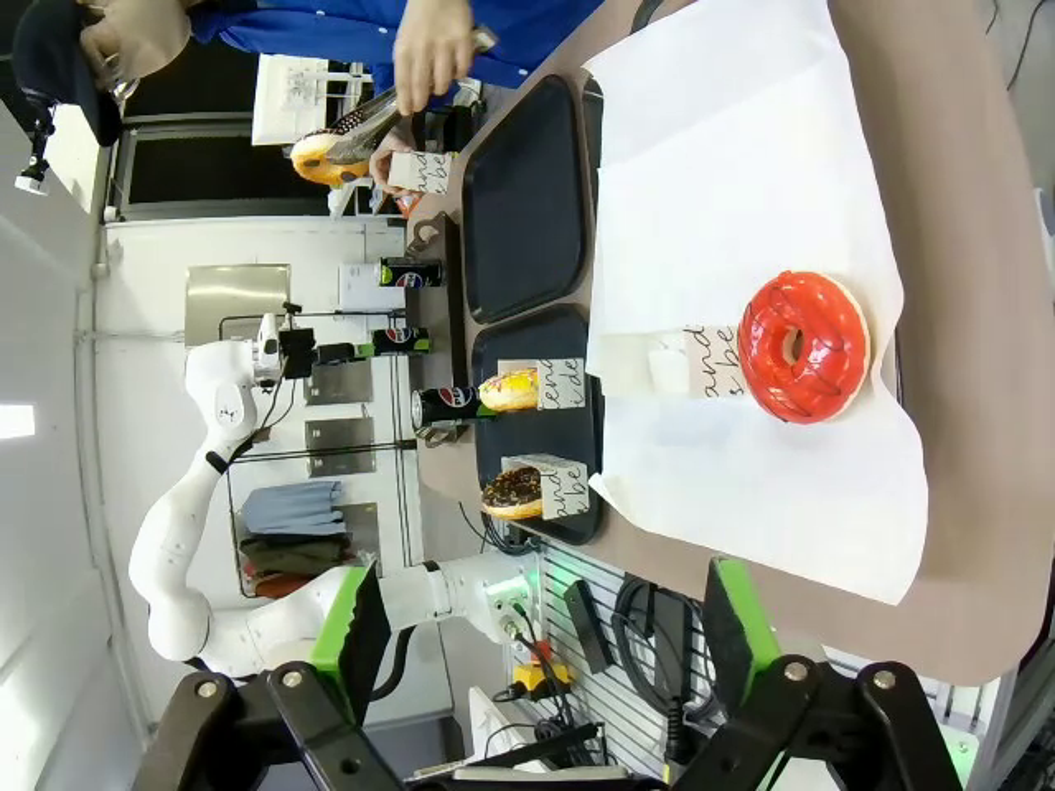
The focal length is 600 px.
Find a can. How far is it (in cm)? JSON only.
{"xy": [401, 272], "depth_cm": 98.5}
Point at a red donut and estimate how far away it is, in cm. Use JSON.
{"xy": [803, 341], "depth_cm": 32.0}
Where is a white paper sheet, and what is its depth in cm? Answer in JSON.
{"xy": [737, 180], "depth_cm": 39.1}
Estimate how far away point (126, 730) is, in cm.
341.3
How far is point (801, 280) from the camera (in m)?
0.320
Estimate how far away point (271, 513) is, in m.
4.391
